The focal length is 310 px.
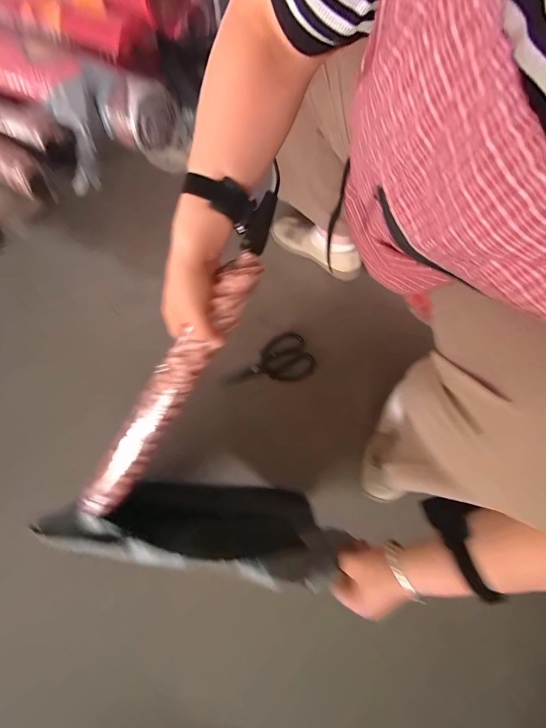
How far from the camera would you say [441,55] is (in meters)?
0.148

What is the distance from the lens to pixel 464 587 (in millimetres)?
333

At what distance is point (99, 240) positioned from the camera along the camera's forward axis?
0.789 metres

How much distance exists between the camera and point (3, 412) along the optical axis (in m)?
0.794

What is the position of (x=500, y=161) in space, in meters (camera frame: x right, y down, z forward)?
(0.099, -0.089, 0.134)

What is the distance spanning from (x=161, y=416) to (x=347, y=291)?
537 mm

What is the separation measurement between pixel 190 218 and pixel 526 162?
29.0 centimetres

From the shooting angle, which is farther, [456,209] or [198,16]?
[198,16]

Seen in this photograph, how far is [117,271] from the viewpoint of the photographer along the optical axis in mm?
852

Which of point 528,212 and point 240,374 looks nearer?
point 528,212

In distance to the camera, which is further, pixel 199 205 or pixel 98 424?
pixel 98 424

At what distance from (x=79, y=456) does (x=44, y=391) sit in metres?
0.203

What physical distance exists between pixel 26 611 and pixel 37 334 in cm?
64.6

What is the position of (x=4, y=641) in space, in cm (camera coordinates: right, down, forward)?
(-56.4, 58.2, 64.0)

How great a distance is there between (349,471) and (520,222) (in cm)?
52.3

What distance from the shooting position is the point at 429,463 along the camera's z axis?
327 mm

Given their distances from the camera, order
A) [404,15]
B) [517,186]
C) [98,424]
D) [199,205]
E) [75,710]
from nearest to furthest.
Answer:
[517,186], [404,15], [199,205], [75,710], [98,424]

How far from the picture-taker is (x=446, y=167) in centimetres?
16.2

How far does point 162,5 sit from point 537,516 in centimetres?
86.0

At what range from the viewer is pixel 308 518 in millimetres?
514

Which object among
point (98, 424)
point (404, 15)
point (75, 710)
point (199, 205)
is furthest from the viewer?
point (98, 424)

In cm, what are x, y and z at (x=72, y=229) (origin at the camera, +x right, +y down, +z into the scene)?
(-48.9, -32.7, 74.4)

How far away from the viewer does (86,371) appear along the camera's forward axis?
2.903 feet
